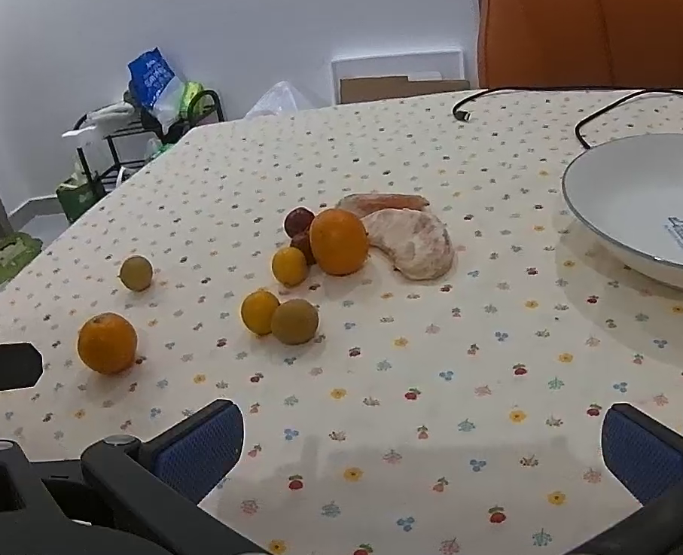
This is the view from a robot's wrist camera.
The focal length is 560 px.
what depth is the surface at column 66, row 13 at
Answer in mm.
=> 2066 mm
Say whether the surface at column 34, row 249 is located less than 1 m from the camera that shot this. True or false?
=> false
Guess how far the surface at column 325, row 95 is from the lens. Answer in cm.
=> 199.1 cm
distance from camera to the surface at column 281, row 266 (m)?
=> 0.384 m
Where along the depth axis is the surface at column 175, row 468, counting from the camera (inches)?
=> 4.1 in
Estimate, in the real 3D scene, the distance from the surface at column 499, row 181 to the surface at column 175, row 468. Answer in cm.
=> 40.8 cm
